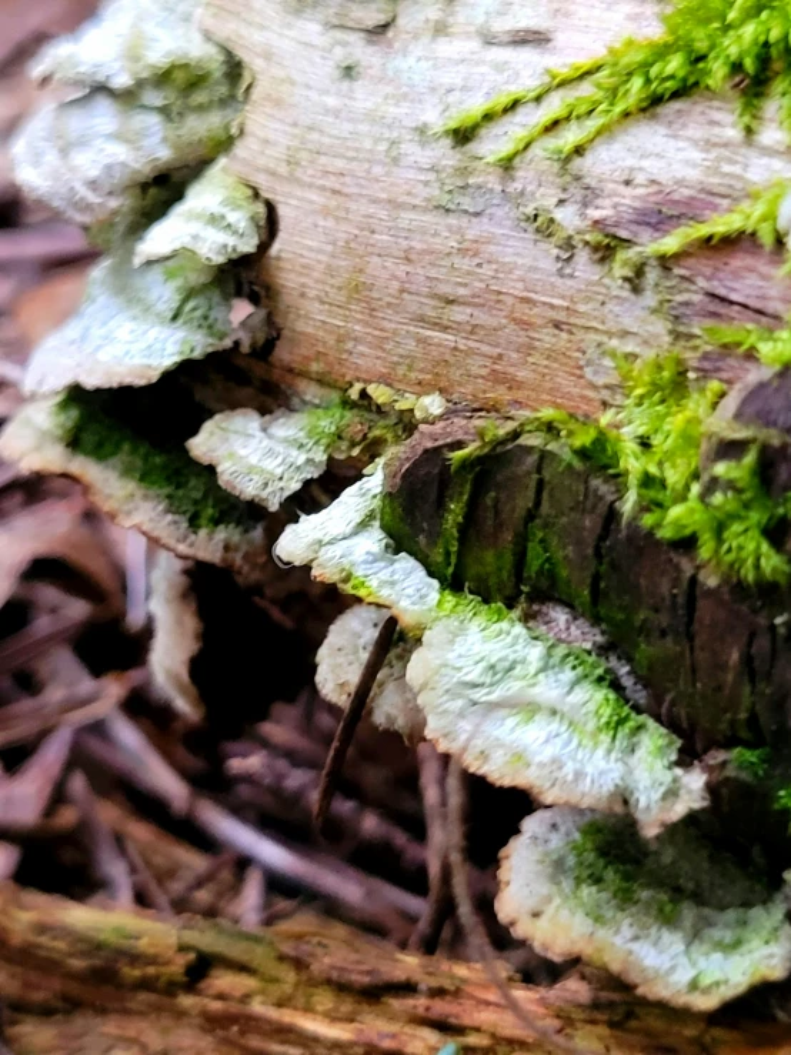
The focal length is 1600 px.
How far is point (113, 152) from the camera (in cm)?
21.2
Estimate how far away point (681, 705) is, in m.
0.172
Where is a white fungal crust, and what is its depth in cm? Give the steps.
Location: (503, 681)
Opposite edges: (297, 523), (678, 818)
Size in pixels = √((678 − 297)² + (818 − 523)²) = 482 px
Actual size ≈ 5.1 cm
Depth = focal length × actual size ÷ size in pixels = 1600 × 5.1 ÷ 482 = 16.9 cm
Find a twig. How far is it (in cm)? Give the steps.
Location: (242, 834)
Opposite edges: (82, 734), (419, 917)
Size in pixels = √((419 − 82)² + (917 − 734)²) = 383 px
Actual size ≈ 5.9 cm
Depth = focal length × actual size ÷ size in pixels = 1600 × 5.9 ÷ 383 = 24.6 cm
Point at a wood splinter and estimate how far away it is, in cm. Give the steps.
Location: (350, 721)
Opposite edges: (316, 830), (393, 616)
Size in pixels = √((393 − 316)² + (830 − 616)²) = 227 px
Actual size ≈ 3.0 cm
Depth = focal length × actual size ÷ size in pixels = 1600 × 3.0 ÷ 227 = 21.1 cm
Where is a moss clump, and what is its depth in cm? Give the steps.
Location: (147, 461)
Opposite edges: (59, 401), (250, 527)
Size in pixels = √((250 − 59)² + (527 − 401)²) = 229 px
Actual size ≈ 3.3 cm
Depth = focal length × actual size ÷ size in pixels = 1600 × 3.3 ÷ 229 = 23.1 cm
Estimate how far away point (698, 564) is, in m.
0.166
